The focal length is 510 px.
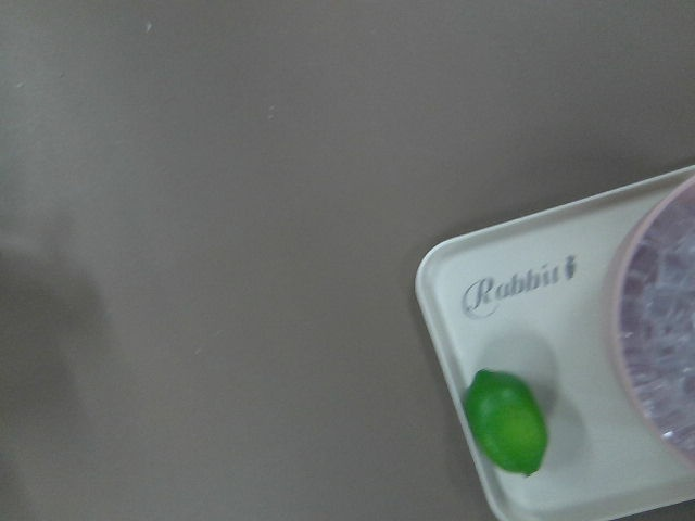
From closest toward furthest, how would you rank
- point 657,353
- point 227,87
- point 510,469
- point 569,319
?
point 657,353, point 510,469, point 569,319, point 227,87

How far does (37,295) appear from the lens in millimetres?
406

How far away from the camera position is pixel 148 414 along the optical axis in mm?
394

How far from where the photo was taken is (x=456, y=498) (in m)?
0.371

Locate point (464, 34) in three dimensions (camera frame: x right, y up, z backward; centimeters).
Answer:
(8.8, 17.3, -38.1)

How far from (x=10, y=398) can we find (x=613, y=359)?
442mm

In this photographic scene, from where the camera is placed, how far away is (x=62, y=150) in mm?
407

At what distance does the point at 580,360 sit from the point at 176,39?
0.394 meters

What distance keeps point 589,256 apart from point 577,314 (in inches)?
1.68

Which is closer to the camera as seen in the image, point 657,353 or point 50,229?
point 657,353

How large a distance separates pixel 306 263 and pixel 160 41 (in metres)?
0.213

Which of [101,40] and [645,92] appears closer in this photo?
[645,92]

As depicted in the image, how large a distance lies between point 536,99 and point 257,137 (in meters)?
0.212

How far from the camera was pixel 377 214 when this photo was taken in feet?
1.256

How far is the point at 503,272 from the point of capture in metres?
0.372

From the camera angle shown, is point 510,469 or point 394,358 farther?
point 394,358

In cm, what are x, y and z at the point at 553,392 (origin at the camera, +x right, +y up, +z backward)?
(14.9, -9.4, -36.6)

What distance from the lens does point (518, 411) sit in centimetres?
32.2

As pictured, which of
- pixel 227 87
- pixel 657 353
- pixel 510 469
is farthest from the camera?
pixel 227 87

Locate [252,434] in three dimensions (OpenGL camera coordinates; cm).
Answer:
(-7.3, -13.1, -38.7)

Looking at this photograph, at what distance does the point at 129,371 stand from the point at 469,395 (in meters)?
0.260

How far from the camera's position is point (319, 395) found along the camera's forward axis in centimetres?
38.3

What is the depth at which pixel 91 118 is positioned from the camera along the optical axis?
406mm
